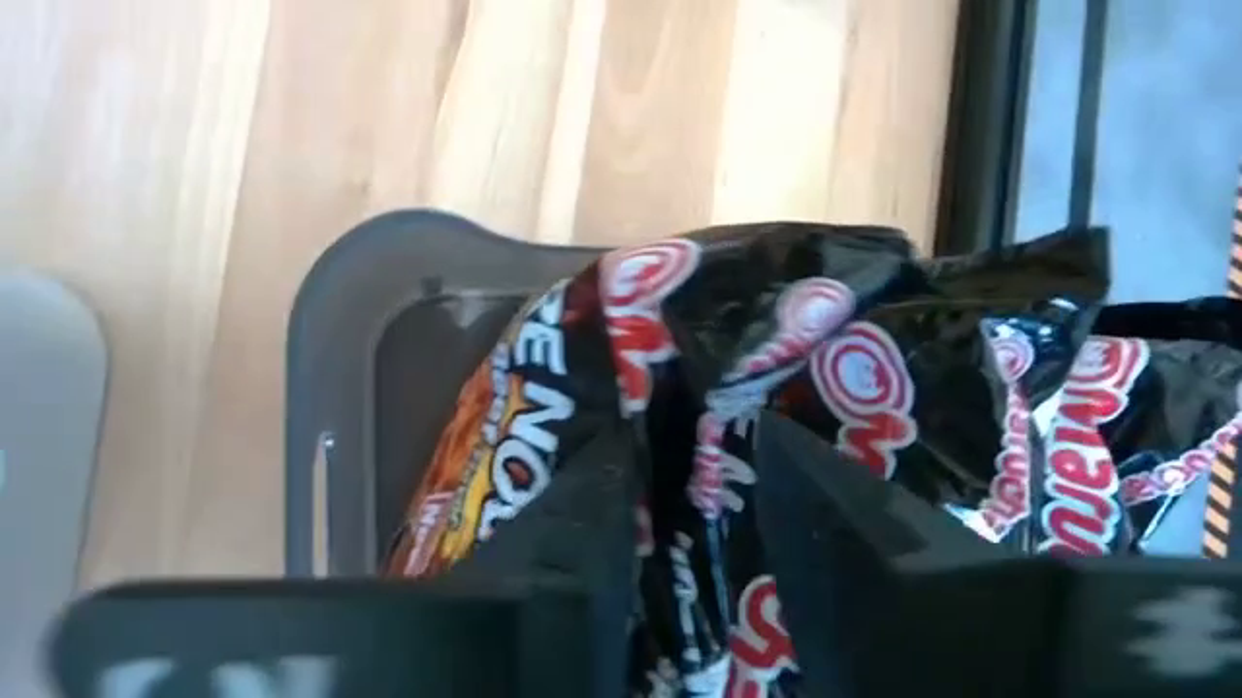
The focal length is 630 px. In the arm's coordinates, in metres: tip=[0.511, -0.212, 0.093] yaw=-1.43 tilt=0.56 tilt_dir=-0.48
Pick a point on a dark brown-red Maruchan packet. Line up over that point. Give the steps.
Dark brown-red Maruchan packet: at (684, 456)
Where the gripper would land: (678, 453)
Gap right in the picture ≈ -0.002 m
Gap up in the picture ≈ 0.000 m
Picture right, in the arm's axes = (cos(yaw), sin(yaw)) = (cos(-1.43), sin(-1.43)) = (0.140, -0.990)
Picture up, in the arm's axes = (-sin(yaw), cos(yaw)) = (0.990, 0.140)
Move = gap right * picture right + gap up * picture up = -0.002 * (0.140, -0.990) + 0.000 * (0.990, 0.140) = (0.000, 0.002) m
New position = tip + move = (0.511, -0.212) + (0.000, 0.002) = (0.511, -0.210) m
Distance to move = sqrt(0.000^2 + 0.002^2) = 0.002 m
Lined up to begin with (within 0.02 m)? 0.002 < 0.02, so yes
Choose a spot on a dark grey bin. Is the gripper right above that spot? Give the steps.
Dark grey bin: at (342, 369)
Where the gripper would land: (678, 453)
Gap right in the picture ≈ -0.059 m
Gap up in the picture ≈ 0.017 m
Picture right, in the arm's axes = (cos(yaw), sin(yaw)) = (cos(-1.43), sin(-1.43)) = (0.140, -0.990)
Picture up, in the arm's axes = (-sin(yaw), cos(yaw)) = (0.990, 0.140)
Move = gap right * picture right + gap up * picture up = -0.059 * (0.140, -0.990) + 0.017 * (0.990, 0.140) = (0.009, 0.061) m
New position = tip + move = (0.511, -0.212) + (0.009, 0.061) = (0.520, -0.151) m
Distance to move = sqrt(0.009^2 + 0.061^2) = 0.062 m
Lined up (within 0.02 m)? 0.062 >= 0.02, so no
